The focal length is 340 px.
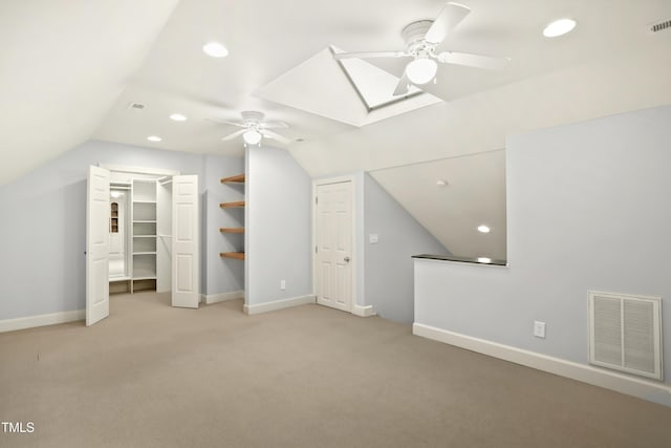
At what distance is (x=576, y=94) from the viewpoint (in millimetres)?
2686

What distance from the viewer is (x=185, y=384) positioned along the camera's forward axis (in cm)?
279

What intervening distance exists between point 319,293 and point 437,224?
222cm

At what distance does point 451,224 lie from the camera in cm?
516

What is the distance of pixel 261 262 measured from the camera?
5.20 metres

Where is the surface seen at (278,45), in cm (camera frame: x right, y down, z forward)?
(-41, -128, 244)

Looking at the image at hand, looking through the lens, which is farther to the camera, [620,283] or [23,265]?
[23,265]

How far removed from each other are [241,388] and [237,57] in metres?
2.60

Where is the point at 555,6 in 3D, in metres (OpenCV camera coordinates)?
(1.24, -1.22, 1.92)

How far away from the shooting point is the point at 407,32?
2186 millimetres

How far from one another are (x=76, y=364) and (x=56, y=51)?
2.77 m

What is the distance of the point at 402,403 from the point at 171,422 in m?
1.59

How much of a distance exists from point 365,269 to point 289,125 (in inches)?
88.7

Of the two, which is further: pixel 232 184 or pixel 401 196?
pixel 232 184

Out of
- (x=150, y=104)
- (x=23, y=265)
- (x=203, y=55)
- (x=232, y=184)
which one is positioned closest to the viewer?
(x=203, y=55)

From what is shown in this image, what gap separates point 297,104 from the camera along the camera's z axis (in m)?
3.63

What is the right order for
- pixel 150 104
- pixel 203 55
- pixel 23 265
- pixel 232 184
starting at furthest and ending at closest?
pixel 232 184, pixel 23 265, pixel 150 104, pixel 203 55

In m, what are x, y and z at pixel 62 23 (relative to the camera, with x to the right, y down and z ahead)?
(-1.30, -0.95, 1.62)

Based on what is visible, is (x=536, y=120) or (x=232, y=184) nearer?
(x=536, y=120)

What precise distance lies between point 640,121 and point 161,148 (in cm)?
598

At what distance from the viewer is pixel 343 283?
5.21 m

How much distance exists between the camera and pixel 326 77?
11.6 feet

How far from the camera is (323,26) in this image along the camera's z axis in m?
2.20
